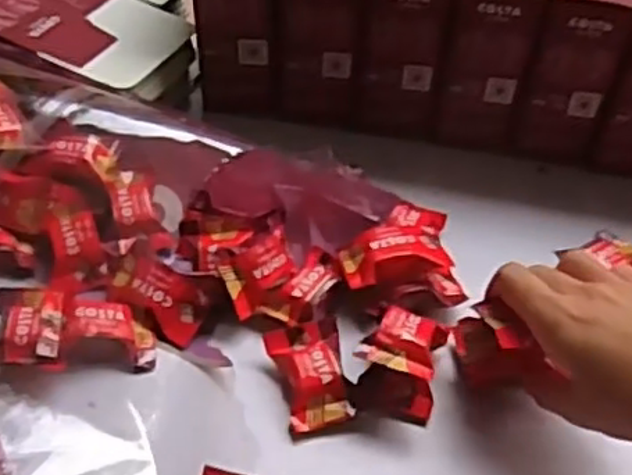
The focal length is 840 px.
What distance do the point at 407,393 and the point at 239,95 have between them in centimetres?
26.2

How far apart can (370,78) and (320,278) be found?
16.5cm

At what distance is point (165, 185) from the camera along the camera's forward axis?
51.6cm

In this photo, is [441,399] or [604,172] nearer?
[441,399]

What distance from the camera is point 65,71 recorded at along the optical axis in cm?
50.6

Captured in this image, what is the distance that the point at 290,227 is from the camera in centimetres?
48.6

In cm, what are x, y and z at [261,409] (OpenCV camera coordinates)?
(-2.7, 8.5, 41.3)

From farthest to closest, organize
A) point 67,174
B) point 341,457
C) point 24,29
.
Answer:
point 24,29, point 67,174, point 341,457

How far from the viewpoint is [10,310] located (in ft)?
1.39

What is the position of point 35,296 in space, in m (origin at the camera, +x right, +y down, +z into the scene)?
(-0.144, 0.030, 0.429)

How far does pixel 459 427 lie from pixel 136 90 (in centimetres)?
27.6

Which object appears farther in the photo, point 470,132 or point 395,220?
point 470,132

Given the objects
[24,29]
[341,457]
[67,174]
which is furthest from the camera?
[24,29]

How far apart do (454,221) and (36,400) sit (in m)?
0.28

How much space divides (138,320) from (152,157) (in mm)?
122

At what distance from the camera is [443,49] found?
0.53 meters

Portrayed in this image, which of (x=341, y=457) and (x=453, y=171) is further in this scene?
(x=453, y=171)

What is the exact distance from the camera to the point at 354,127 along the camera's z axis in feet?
1.92

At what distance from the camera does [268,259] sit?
446 millimetres

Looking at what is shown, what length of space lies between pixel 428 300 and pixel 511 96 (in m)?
0.17

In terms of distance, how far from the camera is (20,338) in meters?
0.41

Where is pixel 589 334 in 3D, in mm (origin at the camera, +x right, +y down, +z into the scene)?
(119, 42, 363)

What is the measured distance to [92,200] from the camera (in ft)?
1.57
